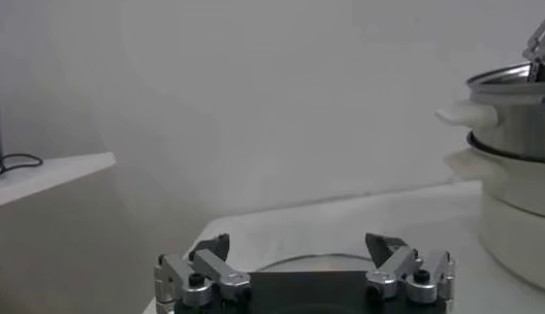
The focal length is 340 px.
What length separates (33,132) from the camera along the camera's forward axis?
0.806m

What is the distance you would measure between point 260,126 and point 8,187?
43.0 cm

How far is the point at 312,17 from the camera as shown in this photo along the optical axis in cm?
63.9

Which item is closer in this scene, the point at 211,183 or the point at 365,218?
the point at 365,218

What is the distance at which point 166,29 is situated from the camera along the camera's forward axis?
692mm

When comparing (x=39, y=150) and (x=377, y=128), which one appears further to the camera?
(x=39, y=150)

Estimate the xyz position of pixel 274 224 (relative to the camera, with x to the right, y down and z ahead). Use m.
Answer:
(0.004, 0.131, 0.658)

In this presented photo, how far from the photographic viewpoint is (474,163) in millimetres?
366

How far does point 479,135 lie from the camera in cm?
37.5

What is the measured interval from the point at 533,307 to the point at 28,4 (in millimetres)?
997

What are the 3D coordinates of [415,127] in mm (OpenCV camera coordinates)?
(282, -58, 659)

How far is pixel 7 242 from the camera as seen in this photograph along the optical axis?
907 mm

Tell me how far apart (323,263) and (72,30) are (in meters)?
0.695

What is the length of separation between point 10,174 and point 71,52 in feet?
1.112

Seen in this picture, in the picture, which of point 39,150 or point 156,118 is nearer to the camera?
point 156,118

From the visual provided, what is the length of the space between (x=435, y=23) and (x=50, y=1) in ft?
2.541

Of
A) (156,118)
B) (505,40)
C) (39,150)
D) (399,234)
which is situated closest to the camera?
(399,234)

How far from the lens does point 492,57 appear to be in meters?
0.604

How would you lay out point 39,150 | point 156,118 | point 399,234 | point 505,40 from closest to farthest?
point 399,234 → point 505,40 → point 156,118 → point 39,150

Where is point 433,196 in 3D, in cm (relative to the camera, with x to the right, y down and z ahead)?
(30.4, 7.5, 63.2)

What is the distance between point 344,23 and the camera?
632 mm

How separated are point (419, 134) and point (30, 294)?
1.089 m

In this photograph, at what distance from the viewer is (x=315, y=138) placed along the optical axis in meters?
0.698
